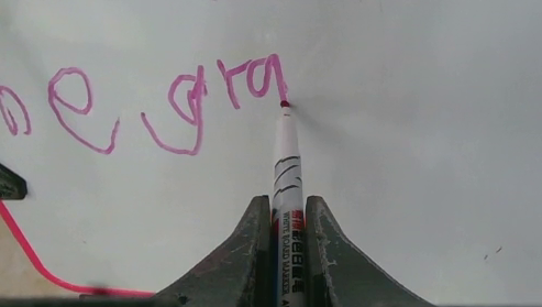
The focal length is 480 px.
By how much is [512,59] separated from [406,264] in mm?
122

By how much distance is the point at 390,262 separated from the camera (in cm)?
24.6

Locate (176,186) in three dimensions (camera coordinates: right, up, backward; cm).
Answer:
(-4.7, -1.7, -24.7)

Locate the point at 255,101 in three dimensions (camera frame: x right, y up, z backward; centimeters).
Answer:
(-0.6, 2.2, -20.5)

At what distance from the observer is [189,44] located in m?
0.195

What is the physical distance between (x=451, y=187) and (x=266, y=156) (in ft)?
0.279

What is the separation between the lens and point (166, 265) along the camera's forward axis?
28.8cm

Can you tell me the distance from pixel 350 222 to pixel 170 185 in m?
0.092

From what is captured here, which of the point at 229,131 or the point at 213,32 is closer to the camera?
the point at 213,32

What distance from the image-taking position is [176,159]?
0.235 meters

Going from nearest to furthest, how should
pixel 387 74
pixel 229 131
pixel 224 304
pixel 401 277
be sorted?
pixel 224 304 < pixel 387 74 < pixel 229 131 < pixel 401 277

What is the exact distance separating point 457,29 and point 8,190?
24.2 centimetres

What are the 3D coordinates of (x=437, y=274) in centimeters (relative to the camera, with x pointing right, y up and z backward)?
(8.8, -6.4, -24.5)

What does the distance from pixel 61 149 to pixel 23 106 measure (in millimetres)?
27

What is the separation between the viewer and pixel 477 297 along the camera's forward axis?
25.0 cm

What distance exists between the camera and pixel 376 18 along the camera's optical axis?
0.170 meters

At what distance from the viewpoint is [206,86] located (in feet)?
0.672

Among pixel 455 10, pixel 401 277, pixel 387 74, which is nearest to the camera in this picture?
pixel 455 10

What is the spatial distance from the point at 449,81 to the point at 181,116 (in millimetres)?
116

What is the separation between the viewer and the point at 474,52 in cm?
16.9

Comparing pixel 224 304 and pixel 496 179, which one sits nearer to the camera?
pixel 224 304

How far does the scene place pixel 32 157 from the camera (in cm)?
25.6

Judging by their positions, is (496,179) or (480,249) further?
(480,249)
